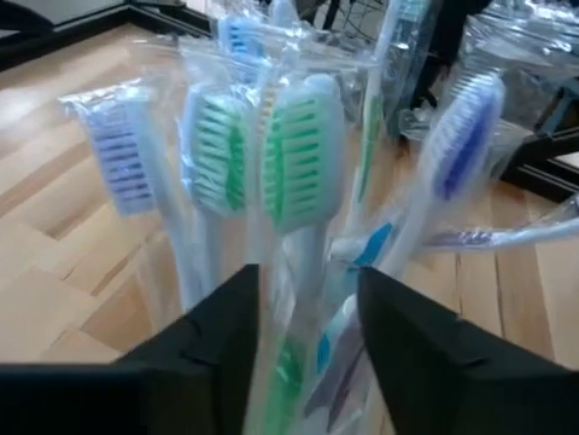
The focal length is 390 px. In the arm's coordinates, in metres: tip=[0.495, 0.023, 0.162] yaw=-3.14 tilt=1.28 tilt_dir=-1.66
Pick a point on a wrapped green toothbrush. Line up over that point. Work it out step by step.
Wrapped green toothbrush: at (302, 157)
Spot straight below the gripper: (311, 289)
Gap right in the picture ≈ -0.015 m
Gap up in the picture ≈ 0.004 m
Picture right, in the arm's axes = (cos(yaw), sin(yaw)) = (cos(-3.14), sin(-3.14)) = (-1.000, -0.002)
Picture up, in the arm's axes = (-sin(yaw), cos(yaw)) = (0.002, -1.000)
Move = gap right × picture right + gap up × picture up = -0.015 × (-1.000, -0.002) + 0.004 × (0.002, -1.000) = (0.015, -0.004) m
Goal = tip + move = (0.495, 0.023) + (0.015, -0.004) = (0.510, 0.019) m
Length of the move = √(0.015² + (-0.004)²) = 0.016 m
Lined up before the move (within 0.02 m)? 0.016 < 0.02, so yes
